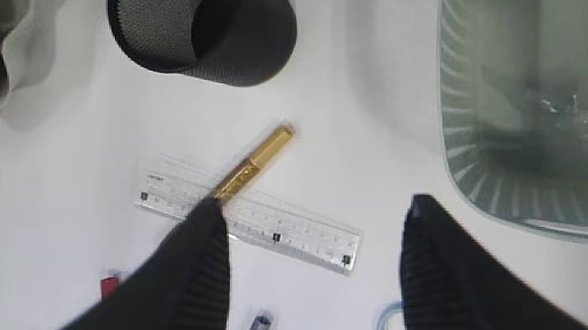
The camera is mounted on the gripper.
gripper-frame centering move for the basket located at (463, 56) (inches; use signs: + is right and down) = [4, 2]
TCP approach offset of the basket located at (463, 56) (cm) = 22
